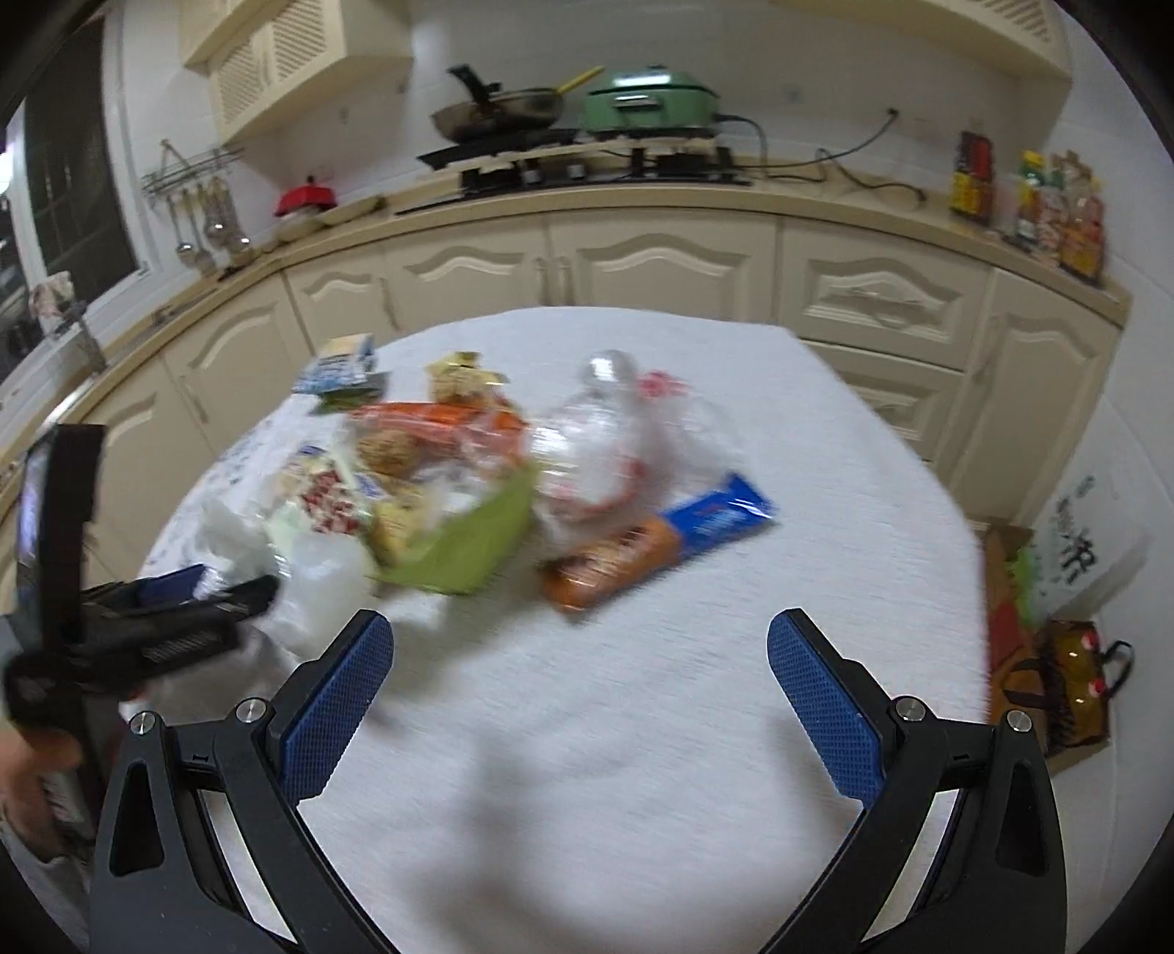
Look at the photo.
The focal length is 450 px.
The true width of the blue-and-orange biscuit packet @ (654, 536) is 2.2 cm.
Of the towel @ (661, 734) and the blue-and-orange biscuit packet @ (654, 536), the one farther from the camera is the blue-and-orange biscuit packet.
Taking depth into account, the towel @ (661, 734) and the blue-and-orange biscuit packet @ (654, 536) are 8.3 cm apart.
